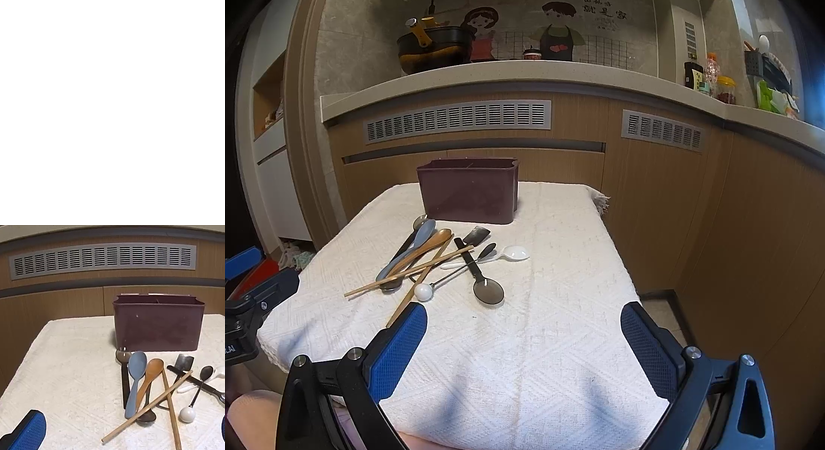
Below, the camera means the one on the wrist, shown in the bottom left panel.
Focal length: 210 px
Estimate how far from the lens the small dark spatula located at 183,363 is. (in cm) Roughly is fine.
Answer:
About 39 centimeters from the camera.
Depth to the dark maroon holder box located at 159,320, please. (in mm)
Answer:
The dark maroon holder box located at 159,320 sits about 409 millimeters away.
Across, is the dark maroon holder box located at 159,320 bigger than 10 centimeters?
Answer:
yep
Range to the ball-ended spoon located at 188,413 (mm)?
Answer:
About 263 millimeters.
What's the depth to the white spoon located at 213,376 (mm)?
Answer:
Depth: 354 millimeters.
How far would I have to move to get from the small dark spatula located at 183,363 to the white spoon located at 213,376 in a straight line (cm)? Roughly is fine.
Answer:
That's roughly 6 centimeters.
